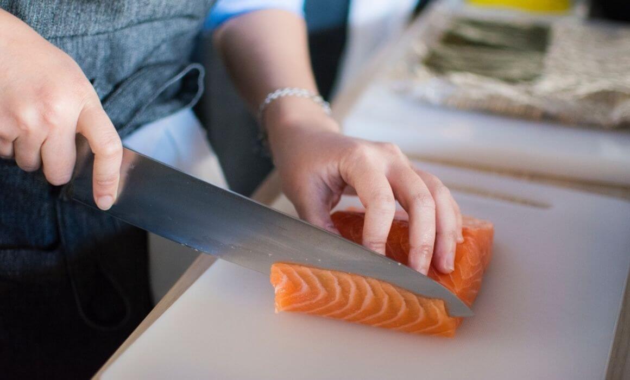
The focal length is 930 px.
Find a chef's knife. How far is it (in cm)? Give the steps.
Pixel: (239, 227)
Endpoints: (75, 173), (469, 309)
Apparent size = sqrt((469 - 75)^2 + (309 - 173)^2) = 417 px
Actual size: about 25.6 cm
Distance from the camera = focal length * actual size / apparent size = 930 * 25.6 / 417 = 57.1 cm
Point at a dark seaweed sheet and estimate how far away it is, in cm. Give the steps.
Pixel: (491, 50)
Endpoints: (430, 50), (546, 50)
Apparent size = 546 - 430 = 116 px
Actual size: about 11.7 cm
Distance from the camera = focal length * actual size / apparent size = 930 * 11.7 / 116 = 93.8 cm
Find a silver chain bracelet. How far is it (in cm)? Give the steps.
Pixel: (282, 95)
Endpoints: (258, 120), (315, 93)
Apparent size = sqrt((315 - 258)^2 + (120 - 93)^2) = 63 px
Actual size: about 4.7 cm
Distance from the camera = focal length * actual size / apparent size = 930 * 4.7 / 63 = 69.4 cm
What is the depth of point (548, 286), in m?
0.599
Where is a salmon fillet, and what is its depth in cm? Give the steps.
Pixel: (380, 292)
Endpoints: (276, 294), (483, 273)
Apparent size = sqrt((483 - 276)^2 + (294 - 273)^2) = 208 px
Actual size: about 12.6 cm
Distance from the camera = focal length * actual size / apparent size = 930 * 12.6 / 208 = 56.3 cm
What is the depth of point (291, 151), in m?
0.628
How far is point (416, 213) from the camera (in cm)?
56.0
